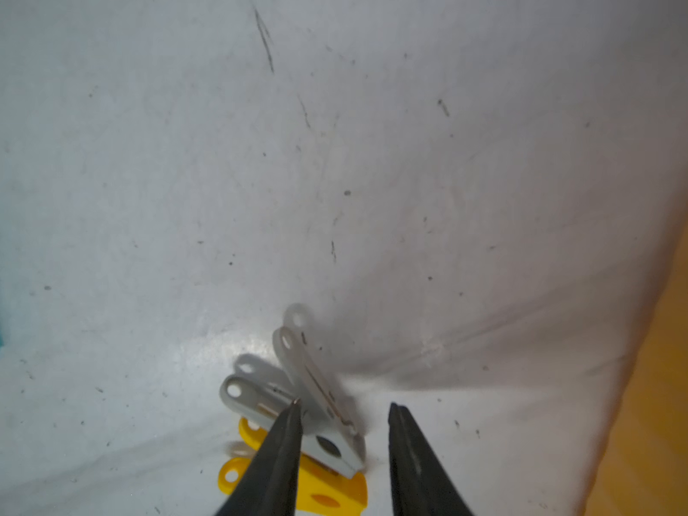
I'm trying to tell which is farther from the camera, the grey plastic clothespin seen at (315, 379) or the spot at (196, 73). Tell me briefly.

The grey plastic clothespin seen at (315, 379), by depth.

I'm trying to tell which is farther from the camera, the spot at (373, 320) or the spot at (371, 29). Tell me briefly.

The spot at (373, 320), by depth.

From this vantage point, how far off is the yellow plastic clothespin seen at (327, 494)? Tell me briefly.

10.6 cm from the camera.

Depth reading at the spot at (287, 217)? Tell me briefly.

Looks like 9.1 cm.

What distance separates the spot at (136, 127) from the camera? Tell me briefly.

It's roughly 8.6 cm from the lens.

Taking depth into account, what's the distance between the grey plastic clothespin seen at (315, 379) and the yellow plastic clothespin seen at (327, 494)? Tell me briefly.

The distance is about 4.1 cm.

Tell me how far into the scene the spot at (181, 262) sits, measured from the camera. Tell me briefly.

About 9.6 cm.

